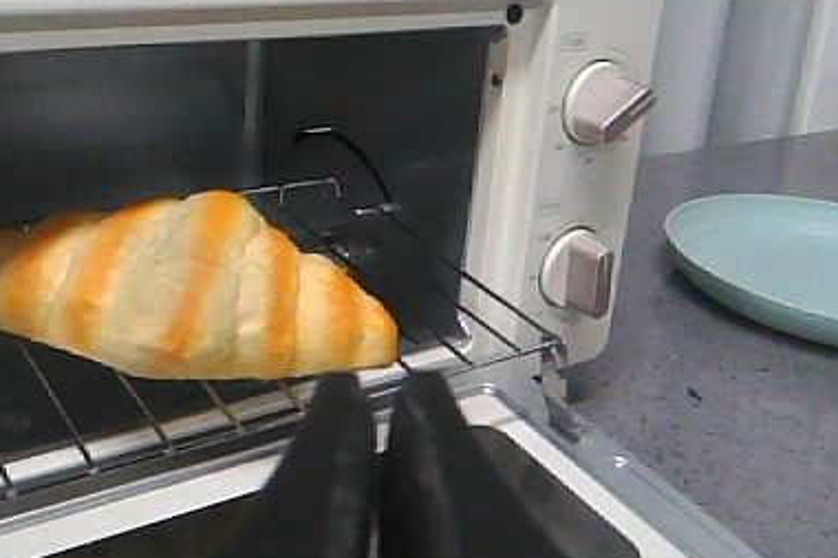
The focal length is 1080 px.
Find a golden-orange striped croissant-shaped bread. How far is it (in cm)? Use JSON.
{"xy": [168, 283], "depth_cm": 34.4}
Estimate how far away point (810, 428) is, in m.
0.51
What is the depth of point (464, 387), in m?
0.45
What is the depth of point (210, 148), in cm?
61.0
